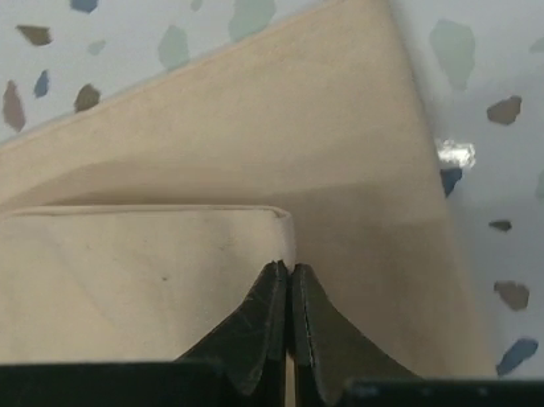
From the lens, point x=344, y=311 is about 17 cm away.
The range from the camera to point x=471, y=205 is 16 cm.
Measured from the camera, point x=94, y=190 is 21 cm away.
